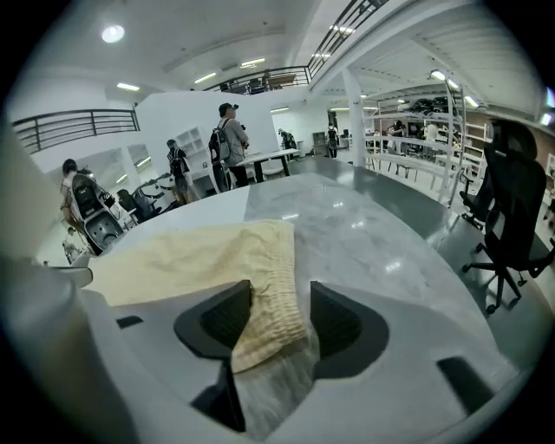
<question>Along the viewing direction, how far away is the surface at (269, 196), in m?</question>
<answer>0.36</answer>
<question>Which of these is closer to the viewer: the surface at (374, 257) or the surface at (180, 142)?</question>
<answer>surface at (374, 257)</answer>
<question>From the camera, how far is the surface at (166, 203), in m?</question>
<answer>3.04</answer>
